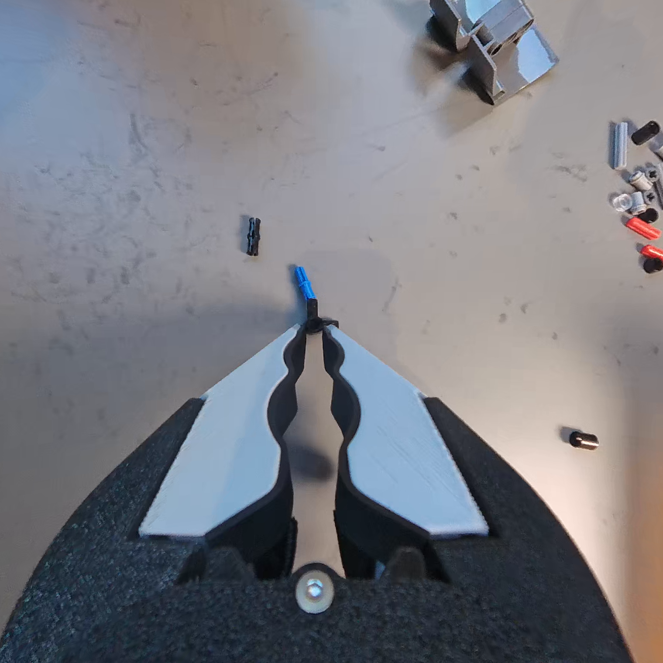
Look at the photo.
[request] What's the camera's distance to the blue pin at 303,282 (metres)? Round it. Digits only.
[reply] 0.16
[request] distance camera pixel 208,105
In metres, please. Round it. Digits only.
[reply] 0.17
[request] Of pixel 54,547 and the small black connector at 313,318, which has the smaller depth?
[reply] pixel 54,547
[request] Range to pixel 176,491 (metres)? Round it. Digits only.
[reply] 0.07
